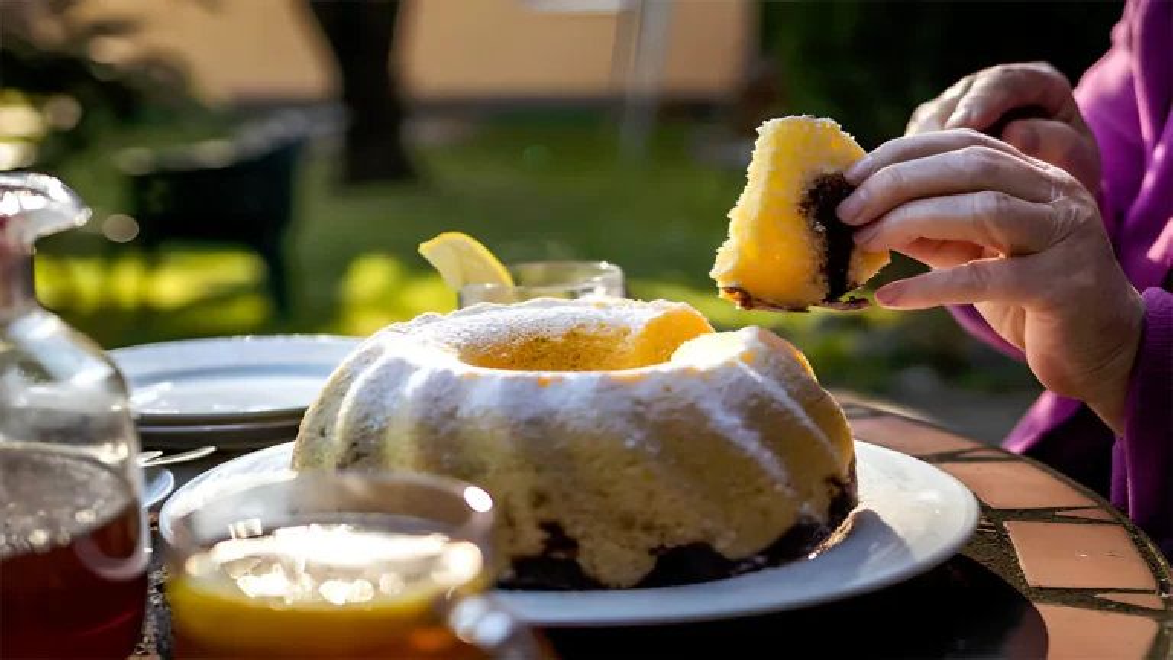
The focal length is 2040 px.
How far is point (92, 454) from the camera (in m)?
0.715
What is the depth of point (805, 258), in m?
0.866
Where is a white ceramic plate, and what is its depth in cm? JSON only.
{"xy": [849, 569], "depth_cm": 76.2}
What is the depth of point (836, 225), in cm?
87.5
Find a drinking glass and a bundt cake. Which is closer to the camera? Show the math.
Drinking glass: pixel (549, 283), depth: about 106.6 cm
Bundt cake: pixel (601, 437), depth: about 75.9 cm
Compare the depths: 75.9 < 106.6
Closer: bundt cake
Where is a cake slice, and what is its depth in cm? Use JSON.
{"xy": [794, 223], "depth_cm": 86.6}
